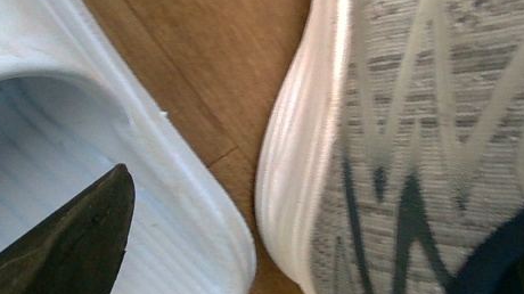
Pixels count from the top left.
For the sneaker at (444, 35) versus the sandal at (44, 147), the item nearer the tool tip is the sneaker.
